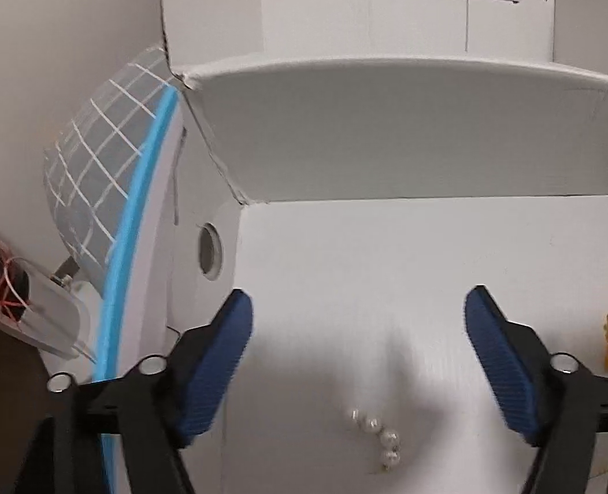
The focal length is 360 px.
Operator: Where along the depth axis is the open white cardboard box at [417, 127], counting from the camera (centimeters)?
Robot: Roughly 18 centimeters from the viewpoint.
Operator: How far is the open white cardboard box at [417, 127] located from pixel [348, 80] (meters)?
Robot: Just about 0.05 meters.
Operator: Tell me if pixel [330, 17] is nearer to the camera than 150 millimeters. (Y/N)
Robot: N.
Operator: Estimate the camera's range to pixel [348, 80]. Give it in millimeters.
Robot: It's roughly 154 millimeters from the lens.
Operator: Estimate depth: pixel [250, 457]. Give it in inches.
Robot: The depth is 7 inches.
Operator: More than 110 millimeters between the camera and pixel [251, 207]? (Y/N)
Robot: Y.
